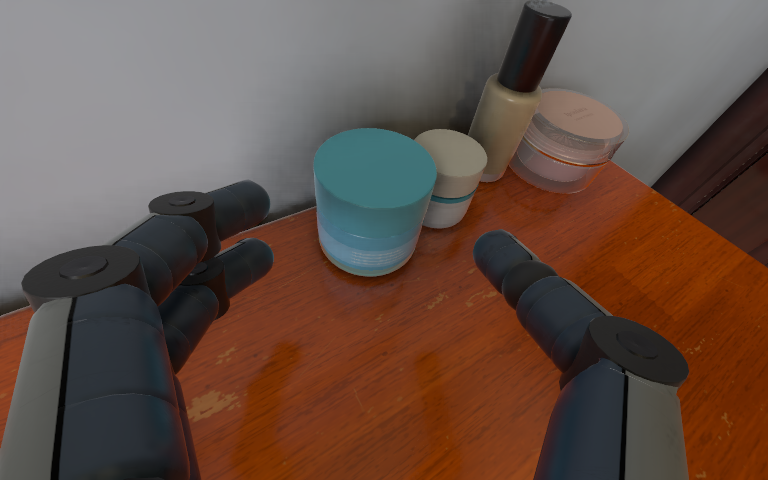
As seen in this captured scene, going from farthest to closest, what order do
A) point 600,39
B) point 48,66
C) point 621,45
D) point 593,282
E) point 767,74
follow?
point 767,74, point 621,45, point 600,39, point 593,282, point 48,66

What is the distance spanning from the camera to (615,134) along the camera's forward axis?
22.6cm

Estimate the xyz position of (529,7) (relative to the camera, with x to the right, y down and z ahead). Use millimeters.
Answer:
(76, -121, 175)

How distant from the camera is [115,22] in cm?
11.8

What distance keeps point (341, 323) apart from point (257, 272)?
0.209ft

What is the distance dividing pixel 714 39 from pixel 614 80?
20.4cm

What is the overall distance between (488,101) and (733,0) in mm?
405

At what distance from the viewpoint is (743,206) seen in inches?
31.26

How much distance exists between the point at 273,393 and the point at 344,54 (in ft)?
0.548

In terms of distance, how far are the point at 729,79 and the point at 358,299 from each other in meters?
0.811

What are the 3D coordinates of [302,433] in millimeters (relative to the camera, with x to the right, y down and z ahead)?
(-34, 80, 139)

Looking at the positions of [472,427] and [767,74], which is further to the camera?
[767,74]

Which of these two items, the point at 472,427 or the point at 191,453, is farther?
the point at 472,427

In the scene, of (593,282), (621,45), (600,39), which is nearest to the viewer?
(593,282)

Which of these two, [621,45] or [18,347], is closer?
[18,347]

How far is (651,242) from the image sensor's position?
23.2cm

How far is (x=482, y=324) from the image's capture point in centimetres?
17.9

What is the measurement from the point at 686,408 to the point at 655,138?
0.621m

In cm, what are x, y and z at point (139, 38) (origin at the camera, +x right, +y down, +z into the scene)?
(-9.1, -7.5, 12.5)

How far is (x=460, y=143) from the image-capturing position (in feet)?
0.658

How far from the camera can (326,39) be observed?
0.533 feet

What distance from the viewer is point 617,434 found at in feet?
0.186

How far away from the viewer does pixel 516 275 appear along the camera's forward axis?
0.347 ft
